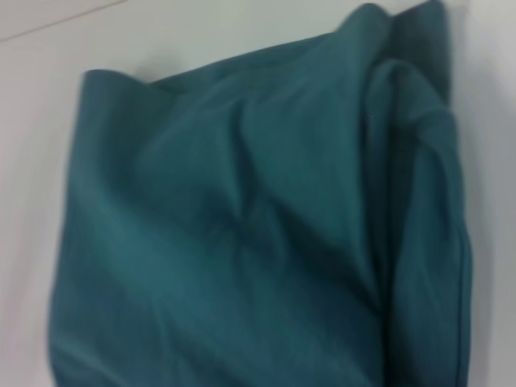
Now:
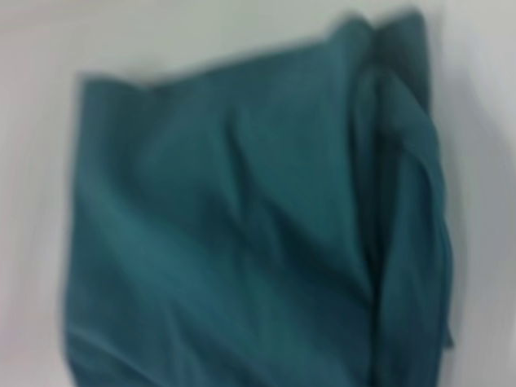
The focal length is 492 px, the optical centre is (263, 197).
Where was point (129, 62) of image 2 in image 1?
[126, 64]
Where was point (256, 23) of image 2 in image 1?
[255, 18]
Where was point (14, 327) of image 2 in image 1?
[11, 342]
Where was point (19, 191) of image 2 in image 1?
[17, 201]
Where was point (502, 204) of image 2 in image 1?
out of view
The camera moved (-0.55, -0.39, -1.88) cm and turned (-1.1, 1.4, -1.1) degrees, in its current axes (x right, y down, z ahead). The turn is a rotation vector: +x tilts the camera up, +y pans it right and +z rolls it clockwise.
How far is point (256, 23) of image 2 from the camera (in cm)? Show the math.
In image 1: (255, 18)
Lens distortion: small
Without the rotation = (255, 18) rotated by (1.1, -1.4, 1.1) degrees = (246, 7)
Parallax in y = 7 - 23 = -16 px
Pixels from centre = 7 - 197 = -190 px
Depth = (focal length × move down - pixels from centre × move ahead) / parallax = (492 × (-0.39) - (-190) × (-1.88)) / (-16) = (-191.88 - 357.2) / (-16) = -549.08 / (-16) = 34.3 cm
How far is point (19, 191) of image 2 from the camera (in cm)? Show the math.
In image 1: (17, 201)
Lens distortion: small
Without the rotation = (17, 201) rotated by (1.1, -1.4, 1.1) degrees = (2, 187)
Parallax in x = 2 - 19 = -17 px
Pixels from centre = 2 - 263 = -261 px
Depth = (focal length × move right - pixels from centre × move ahead) / parallax = (492 × (-0.55) - (-261) × (-1.88)) / (-17) = (-270.6 - 490.68) / (-17) = -761.28 / (-17) = 44.8 cm
